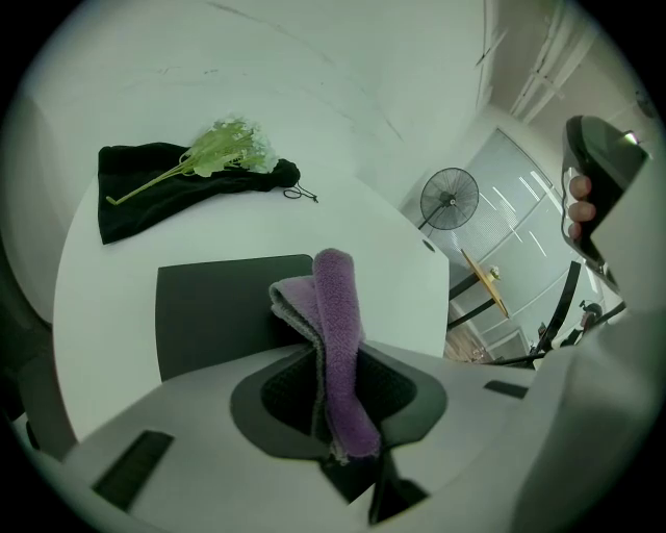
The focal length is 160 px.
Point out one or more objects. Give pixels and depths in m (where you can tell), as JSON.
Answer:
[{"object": "notebook", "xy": [213, 312], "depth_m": 0.096}, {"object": "pouch", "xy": [187, 179]}, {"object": "cloth", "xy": [337, 333], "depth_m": 0.093}]

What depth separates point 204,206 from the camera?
16.7 centimetres

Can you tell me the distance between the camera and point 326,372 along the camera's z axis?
9.2cm

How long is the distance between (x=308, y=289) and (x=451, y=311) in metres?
2.856

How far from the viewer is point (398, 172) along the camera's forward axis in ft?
3.493

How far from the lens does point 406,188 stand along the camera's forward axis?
1532 millimetres

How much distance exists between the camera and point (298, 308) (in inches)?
4.09

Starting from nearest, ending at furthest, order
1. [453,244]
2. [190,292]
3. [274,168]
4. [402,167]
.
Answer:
[190,292] → [274,168] → [402,167] → [453,244]

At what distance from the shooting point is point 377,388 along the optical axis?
0.243 ft

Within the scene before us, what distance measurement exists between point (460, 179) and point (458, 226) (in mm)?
607

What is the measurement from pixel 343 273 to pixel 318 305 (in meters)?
0.026

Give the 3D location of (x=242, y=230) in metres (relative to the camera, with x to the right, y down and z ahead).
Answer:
(-0.111, -0.045, 0.176)

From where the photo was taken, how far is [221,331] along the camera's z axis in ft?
0.300

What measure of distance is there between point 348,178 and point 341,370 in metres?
0.710

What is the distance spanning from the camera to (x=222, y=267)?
0.122m

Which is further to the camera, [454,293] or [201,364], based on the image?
[454,293]

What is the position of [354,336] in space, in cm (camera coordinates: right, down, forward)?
(1.3, 4.4, 9.4)

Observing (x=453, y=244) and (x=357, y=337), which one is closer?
(x=357, y=337)
